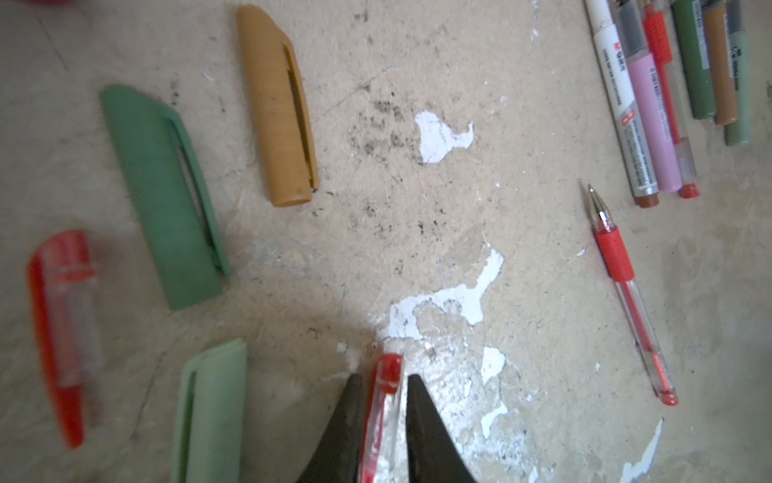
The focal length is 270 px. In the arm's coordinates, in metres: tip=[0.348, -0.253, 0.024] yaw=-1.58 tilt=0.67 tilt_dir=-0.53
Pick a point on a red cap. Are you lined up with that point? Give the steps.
Red cap: at (378, 422)
Spot straight below the gripper: (382, 389)
Gap right in the picture ≈ 0.000 m
Gap up in the picture ≈ -0.012 m
Picture right, in the arm's axes = (cos(yaw), sin(yaw)) = (cos(-1.58), sin(-1.58)) = (-0.009, -1.000)
Picture up, in the arm's axes = (-sin(yaw), cos(yaw)) = (1.000, -0.009)
Move = gap right × picture right + gap up × picture up = 0.000 × (-0.009, -1.000) + (-0.012) × (1.000, -0.009) = (-0.012, 0.000) m
Target = tip + move = (0.348, -0.253) + (-0.012, 0.000) = (0.336, -0.253) m
Distance to move = √((-0.012)² + 0.000²) = 0.012 m
Lined up (within 0.02 m)? 0.012 < 0.02, so yes
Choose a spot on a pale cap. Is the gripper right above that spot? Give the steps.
Pale cap: at (209, 409)
Spot straight below the gripper: (382, 389)
Gap right in the picture ≈ -0.053 m
Gap up in the picture ≈ 0.005 m (measured parallel to the ground, though from here the point appears below the landing spot)
Picture right, in the arm's axes = (cos(yaw), sin(yaw)) = (cos(-1.58), sin(-1.58)) = (-0.009, -1.000)
Picture up, in the arm's axes = (-sin(yaw), cos(yaw)) = (1.000, -0.009)
Move = gap right × picture right + gap up × picture up = -0.053 × (-0.009, -1.000) + 0.005 × (1.000, -0.009) = (0.005, 0.053) m
Target = tip + move = (0.348, -0.253) + (0.005, 0.053) = (0.353, -0.200) m
Distance to move = √(0.005² + 0.053²) = 0.053 m
Lined up (within 0.02 m)? 0.053 ≥ 0.02, so no
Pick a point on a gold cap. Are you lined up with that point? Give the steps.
Gold cap: at (276, 109)
Spot straight below the gripper: (382, 389)
Gap right in the picture ≈ -0.039 m
Gap up in the picture ≈ 0.086 m
Picture right, in the arm's axes = (cos(yaw), sin(yaw)) = (cos(-1.58), sin(-1.58)) = (-0.009, -1.000)
Picture up, in the arm's axes = (-sin(yaw), cos(yaw)) = (1.000, -0.009)
Move = gap right × picture right + gap up × picture up = -0.039 × (-0.009, -1.000) + 0.086 × (1.000, -0.009) = (0.086, 0.038) m
Target = tip + move = (0.348, -0.253) + (0.086, 0.038) = (0.434, -0.215) m
Distance to move = √(0.086² + 0.038²) = 0.094 m
Lined up (within 0.02 m)? 0.094 ≥ 0.02, so no
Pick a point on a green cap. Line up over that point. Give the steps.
Green cap: at (165, 196)
Spot straight below the gripper: (382, 389)
Gap right in the picture ≈ -0.065 m
Gap up in the picture ≈ 0.058 m
Picture right, in the arm's axes = (cos(yaw), sin(yaw)) = (cos(-1.58), sin(-1.58)) = (-0.009, -1.000)
Picture up, in the arm's axes = (-sin(yaw), cos(yaw)) = (1.000, -0.009)
Move = gap right × picture right + gap up × picture up = -0.065 × (-0.009, -1.000) + 0.058 × (1.000, -0.009) = (0.059, 0.064) m
Target = tip + move = (0.348, -0.253) + (0.059, 0.064) = (0.407, -0.189) m
Distance to move = √(0.059² + 0.064²) = 0.087 m
Lined up to begin with (within 0.02 m)? 0.087 ≥ 0.02, so no
